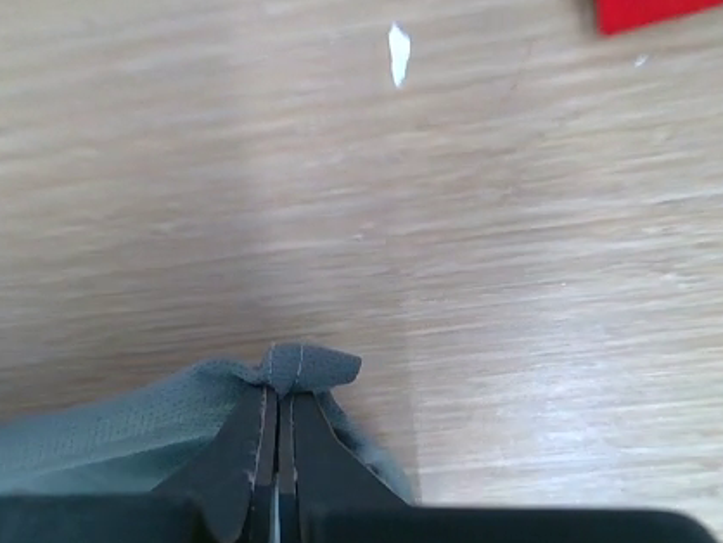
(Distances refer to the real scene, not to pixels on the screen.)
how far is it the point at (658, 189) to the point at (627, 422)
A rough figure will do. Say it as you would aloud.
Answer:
Five inches
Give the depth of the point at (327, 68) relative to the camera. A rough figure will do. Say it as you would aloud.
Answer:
Fourteen inches
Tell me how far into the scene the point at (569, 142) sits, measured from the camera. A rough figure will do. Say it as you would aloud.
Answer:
Fourteen inches
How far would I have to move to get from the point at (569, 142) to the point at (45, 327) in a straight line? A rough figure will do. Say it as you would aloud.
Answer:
Twelve inches
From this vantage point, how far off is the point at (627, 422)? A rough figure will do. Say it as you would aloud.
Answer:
Thirteen inches
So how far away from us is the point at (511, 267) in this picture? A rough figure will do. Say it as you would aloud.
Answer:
Fourteen inches
